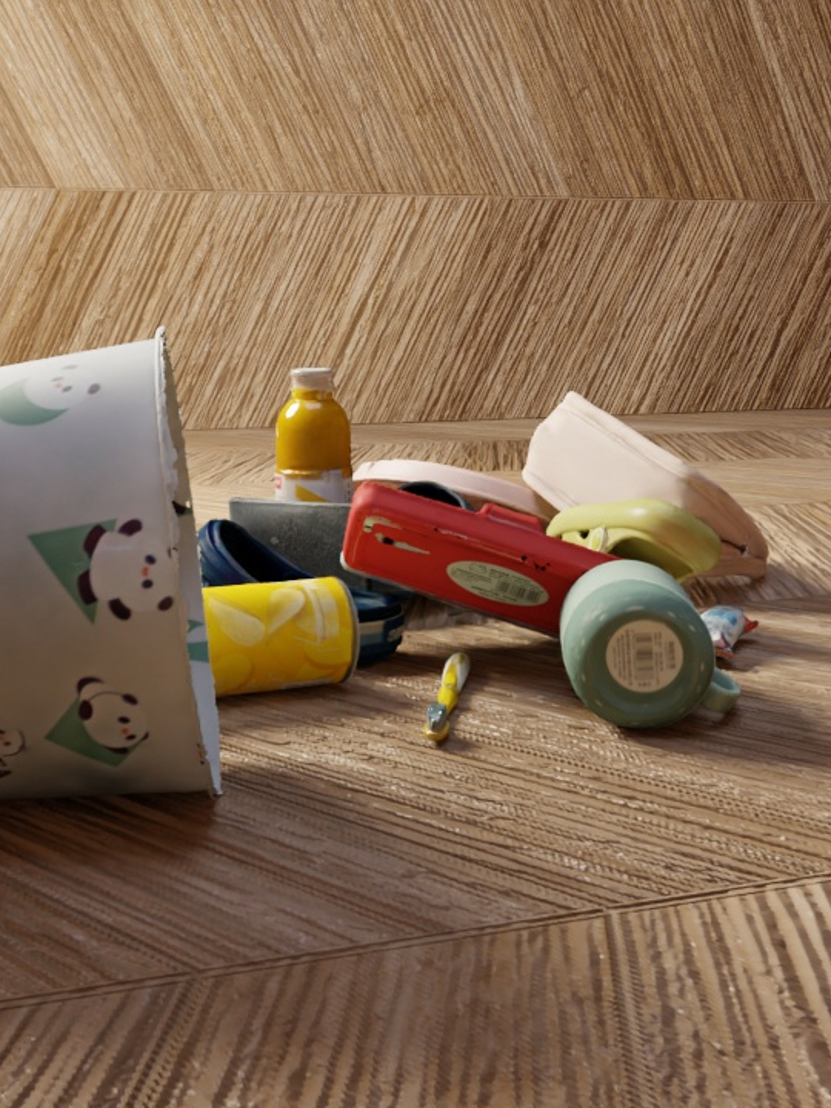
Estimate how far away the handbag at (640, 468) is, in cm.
124.3
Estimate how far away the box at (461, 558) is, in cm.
95.2
